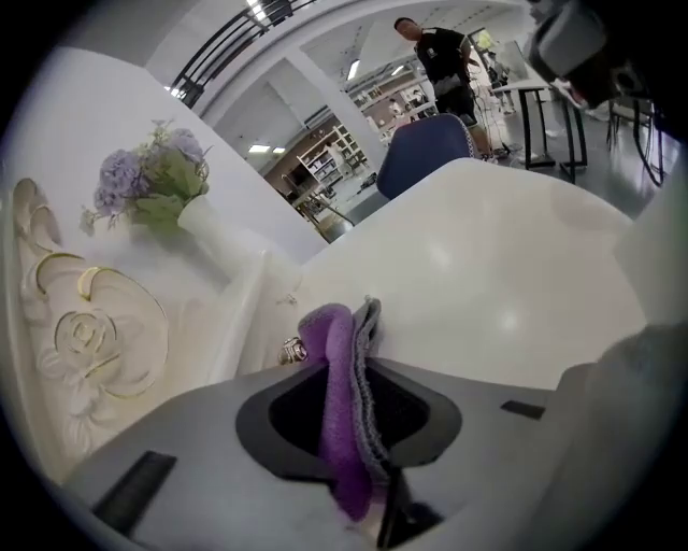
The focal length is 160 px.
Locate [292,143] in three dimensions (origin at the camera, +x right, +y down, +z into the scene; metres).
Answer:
(-1.329, -3.409, 3.380)

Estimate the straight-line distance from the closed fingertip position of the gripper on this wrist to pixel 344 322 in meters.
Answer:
0.022

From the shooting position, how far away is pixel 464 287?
0.101 meters

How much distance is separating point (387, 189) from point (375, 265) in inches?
22.63

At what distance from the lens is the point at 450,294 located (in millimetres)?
105

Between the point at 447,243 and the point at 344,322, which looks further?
the point at 447,243

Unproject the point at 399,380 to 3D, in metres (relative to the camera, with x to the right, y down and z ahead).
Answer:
(0.028, 0.053, 0.072)

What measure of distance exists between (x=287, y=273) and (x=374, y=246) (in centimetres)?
14.2

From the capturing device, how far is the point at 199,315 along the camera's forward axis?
15.8 centimetres

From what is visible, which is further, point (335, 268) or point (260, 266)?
point (335, 268)

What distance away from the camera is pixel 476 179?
15.1cm

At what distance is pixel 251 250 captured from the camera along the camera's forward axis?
21.3cm

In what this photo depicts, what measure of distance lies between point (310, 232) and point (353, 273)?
624mm

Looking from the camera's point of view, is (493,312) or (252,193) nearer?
(493,312)

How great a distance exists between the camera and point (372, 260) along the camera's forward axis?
0.186 m

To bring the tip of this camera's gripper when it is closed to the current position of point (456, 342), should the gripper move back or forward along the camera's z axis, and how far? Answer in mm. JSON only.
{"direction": "back", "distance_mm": 25}

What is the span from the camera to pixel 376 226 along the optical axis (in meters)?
0.227

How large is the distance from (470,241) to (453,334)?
82 mm

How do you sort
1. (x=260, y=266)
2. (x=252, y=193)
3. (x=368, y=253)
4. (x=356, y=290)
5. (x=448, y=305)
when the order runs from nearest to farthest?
(x=448, y=305) < (x=260, y=266) < (x=356, y=290) < (x=368, y=253) < (x=252, y=193)

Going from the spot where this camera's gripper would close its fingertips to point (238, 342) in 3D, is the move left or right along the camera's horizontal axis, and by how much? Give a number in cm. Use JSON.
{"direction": "left", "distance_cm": 6.4}

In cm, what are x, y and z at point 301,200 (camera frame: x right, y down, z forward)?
(-52.8, -92.4, 184.6)

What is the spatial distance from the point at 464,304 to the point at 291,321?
131mm

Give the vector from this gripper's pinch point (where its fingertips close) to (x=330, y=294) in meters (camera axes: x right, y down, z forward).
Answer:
(-0.025, -0.031, 0.086)

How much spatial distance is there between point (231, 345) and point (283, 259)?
7.92 inches

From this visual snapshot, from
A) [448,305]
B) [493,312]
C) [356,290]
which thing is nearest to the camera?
[493,312]

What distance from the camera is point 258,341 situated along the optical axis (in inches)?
3.48

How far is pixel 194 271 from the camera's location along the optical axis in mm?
204
